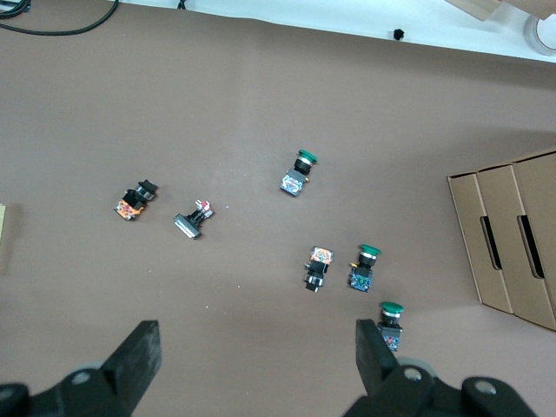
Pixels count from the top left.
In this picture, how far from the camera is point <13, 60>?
61.8 centimeters
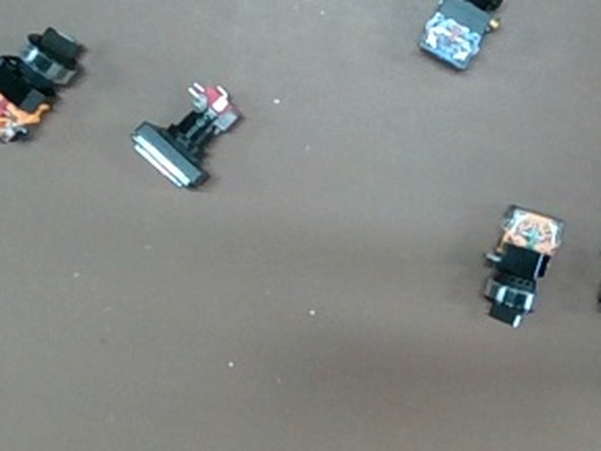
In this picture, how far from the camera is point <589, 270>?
53.1 centimeters
